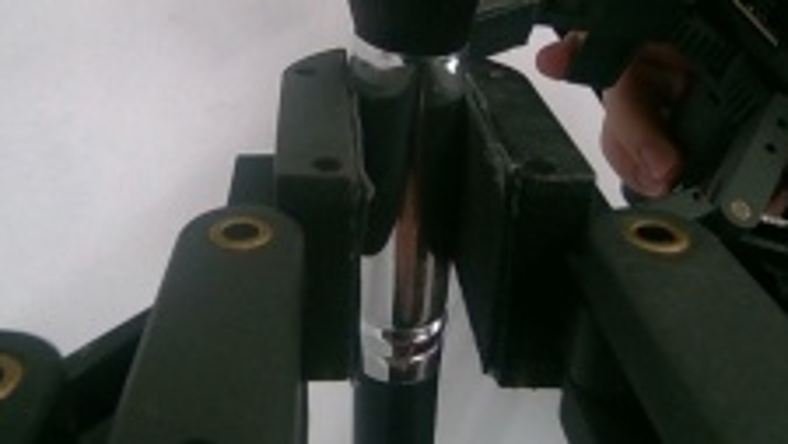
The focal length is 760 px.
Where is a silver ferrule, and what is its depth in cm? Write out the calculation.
Position in the image: (408, 85)
Edge pixels: (408, 57), (408, 382)
Span in pixels = 382 − 57 = 325 px
Real span ≈ 4.4 cm
Depth = focal length × real span / span in pixels = 760 × 4.4 / 325 = 10.3 cm
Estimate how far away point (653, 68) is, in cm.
26.0
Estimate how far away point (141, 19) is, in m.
0.243
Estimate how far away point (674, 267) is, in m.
0.069
